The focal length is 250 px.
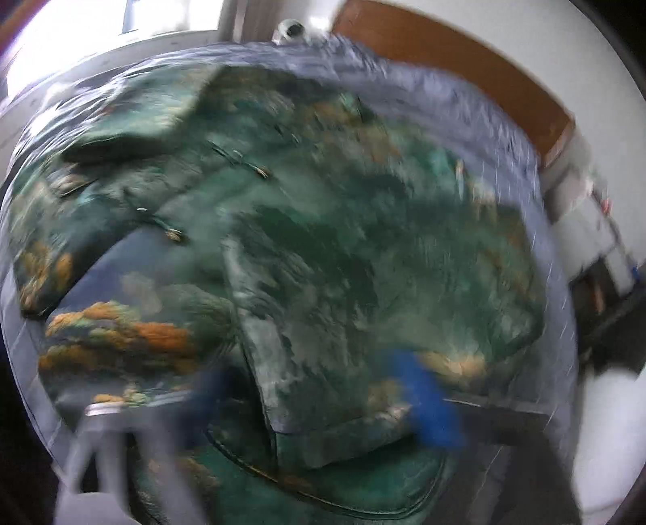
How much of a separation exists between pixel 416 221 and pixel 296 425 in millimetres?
184

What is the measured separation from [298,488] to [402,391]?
0.07 metres

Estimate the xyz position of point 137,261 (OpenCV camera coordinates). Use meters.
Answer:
(-0.104, -0.011, 0.117)

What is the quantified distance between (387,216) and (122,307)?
7.73 inches

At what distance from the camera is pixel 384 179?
23.6 cm

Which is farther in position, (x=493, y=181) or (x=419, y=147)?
(x=493, y=181)

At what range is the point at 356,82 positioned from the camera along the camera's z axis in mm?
583

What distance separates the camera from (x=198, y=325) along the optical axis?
4.34 inches

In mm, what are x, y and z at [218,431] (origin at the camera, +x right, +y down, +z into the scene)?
(-43, 66, 89)

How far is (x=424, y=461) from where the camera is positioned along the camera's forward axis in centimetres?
10.0

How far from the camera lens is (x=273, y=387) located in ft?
0.28

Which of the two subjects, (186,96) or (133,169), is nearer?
(133,169)

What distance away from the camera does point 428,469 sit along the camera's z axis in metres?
0.10

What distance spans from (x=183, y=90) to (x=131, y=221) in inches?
8.80

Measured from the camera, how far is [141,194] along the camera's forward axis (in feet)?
0.48

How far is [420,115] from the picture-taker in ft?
1.87

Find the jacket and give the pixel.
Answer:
(323, 222)
